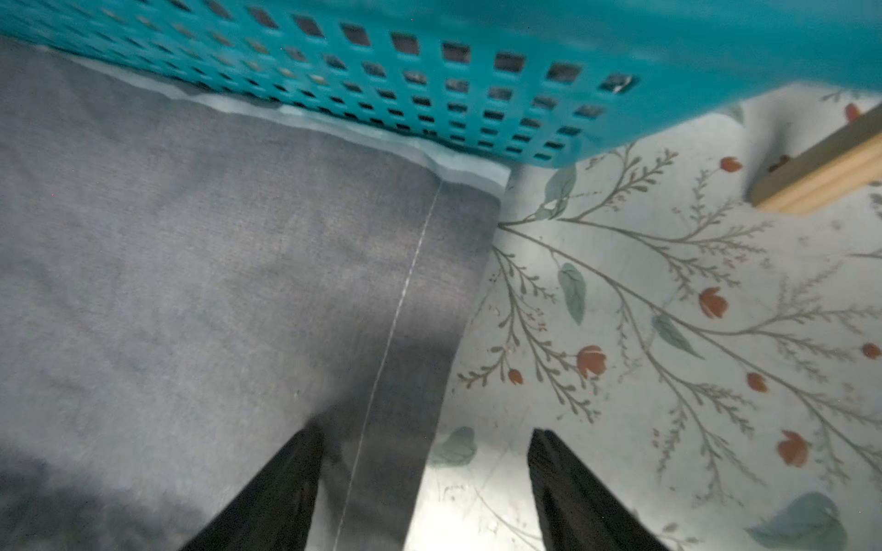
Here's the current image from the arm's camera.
**Question:** Is the teal basket @ <522, 81> rightward of where the gripper currently is? (yes/no)
**Answer:** yes

**Question:** Is the grey cloth @ <212, 247> rightward of where the gripper currently is? (yes/no)
**Answer:** no

**Question:** What vertical jog, in the end effector's frame, puts the fingertips in line with the teal basket @ <522, 81>?
**Answer:** 9.2 centimetres up

**Question:** How much further along its pointing direction must the tool tip go to reach the level of the teal basket @ <522, 81>?
**Answer:** approx. 1.4 centimetres

**Question:** tcp to the grey cloth @ <212, 247> along the approach axis, how far
**Answer:** approx. 2.9 centimetres

**Question:** How far above or below the gripper's pointing line does the grey cloth @ <212, 247> sit in the in-hand camera?
**Answer:** 5.0 centimetres up

